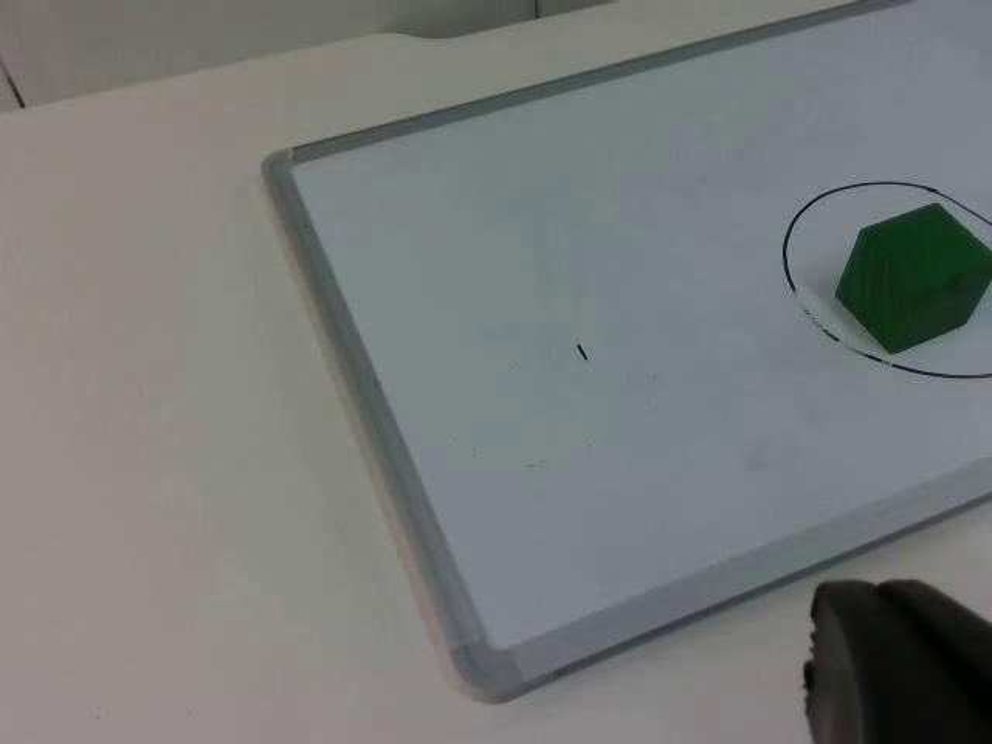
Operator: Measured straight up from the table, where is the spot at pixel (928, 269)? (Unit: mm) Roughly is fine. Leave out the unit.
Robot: 51
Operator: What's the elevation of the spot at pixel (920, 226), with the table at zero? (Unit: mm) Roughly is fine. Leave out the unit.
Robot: 54
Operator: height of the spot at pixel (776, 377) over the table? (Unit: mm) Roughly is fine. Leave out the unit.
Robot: 0
